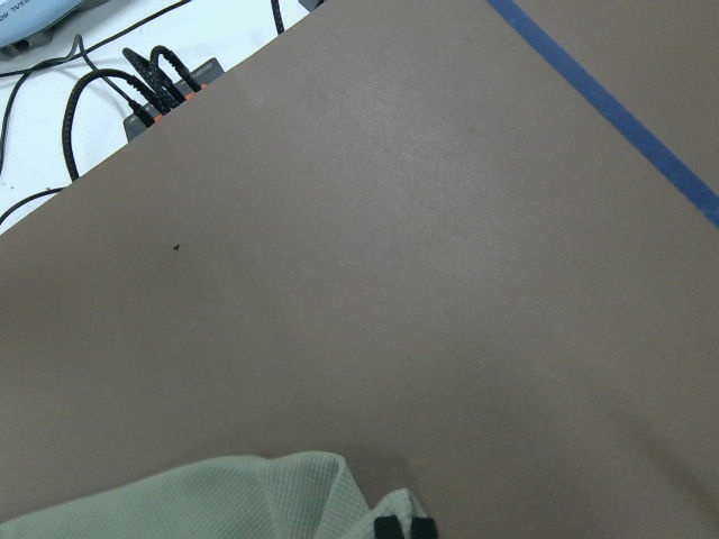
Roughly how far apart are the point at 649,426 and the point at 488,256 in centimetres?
9.4

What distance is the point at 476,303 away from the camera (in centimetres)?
23.3

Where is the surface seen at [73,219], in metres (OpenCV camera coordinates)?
(-0.165, -0.028, 0.298)

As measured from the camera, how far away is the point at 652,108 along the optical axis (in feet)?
0.794

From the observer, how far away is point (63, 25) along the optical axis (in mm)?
508

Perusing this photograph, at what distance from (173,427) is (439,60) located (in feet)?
0.752

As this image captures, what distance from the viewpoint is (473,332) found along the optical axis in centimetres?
23.0

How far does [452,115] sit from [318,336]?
0.130 meters

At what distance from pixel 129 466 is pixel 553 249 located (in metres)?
0.221

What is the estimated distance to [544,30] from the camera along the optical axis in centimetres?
26.7

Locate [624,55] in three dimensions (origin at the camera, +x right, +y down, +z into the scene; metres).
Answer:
(0.128, -0.104, 0.253)

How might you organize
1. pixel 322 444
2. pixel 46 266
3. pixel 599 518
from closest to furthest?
1. pixel 599 518
2. pixel 322 444
3. pixel 46 266

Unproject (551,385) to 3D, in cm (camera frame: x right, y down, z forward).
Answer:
(7.9, 4.9, 21.6)

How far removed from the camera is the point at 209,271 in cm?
26.9

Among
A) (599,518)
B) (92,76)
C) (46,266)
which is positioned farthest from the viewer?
(92,76)

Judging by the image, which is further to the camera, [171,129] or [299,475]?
[171,129]

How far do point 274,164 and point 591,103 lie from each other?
0.530ft

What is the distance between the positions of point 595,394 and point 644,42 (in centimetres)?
17.3

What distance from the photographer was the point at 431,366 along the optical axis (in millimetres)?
229

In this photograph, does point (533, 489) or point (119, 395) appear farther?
point (119, 395)

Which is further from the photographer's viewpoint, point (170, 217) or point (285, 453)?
point (170, 217)

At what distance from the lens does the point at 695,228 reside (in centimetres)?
22.2

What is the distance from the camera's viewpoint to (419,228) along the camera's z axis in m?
0.250
